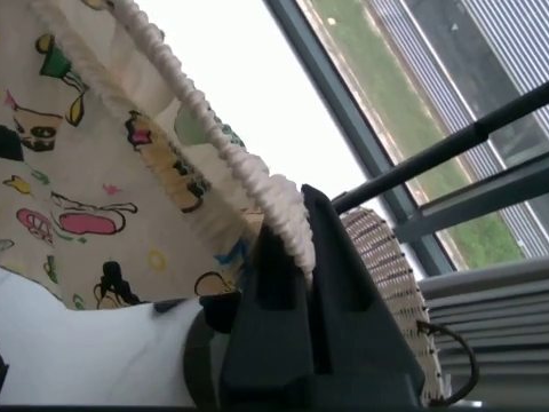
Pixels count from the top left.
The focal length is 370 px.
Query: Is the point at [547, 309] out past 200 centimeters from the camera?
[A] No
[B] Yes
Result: A
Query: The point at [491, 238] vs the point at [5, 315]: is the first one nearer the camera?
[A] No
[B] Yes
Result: A
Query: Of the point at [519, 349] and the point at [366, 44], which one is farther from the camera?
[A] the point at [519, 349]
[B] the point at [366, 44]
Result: B
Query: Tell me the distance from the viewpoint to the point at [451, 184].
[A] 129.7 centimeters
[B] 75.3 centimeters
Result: A
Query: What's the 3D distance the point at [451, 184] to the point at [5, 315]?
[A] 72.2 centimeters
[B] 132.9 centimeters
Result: B
